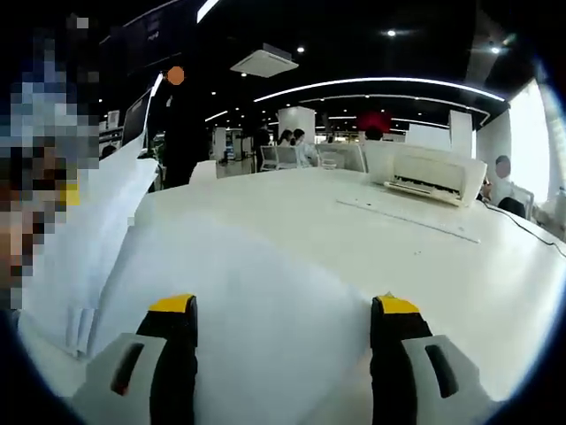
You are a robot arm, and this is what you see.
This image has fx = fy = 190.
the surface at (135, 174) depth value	18.6 cm
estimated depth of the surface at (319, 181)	58.3 cm
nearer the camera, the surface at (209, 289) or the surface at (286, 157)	the surface at (209, 289)
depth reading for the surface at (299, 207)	32.9 cm
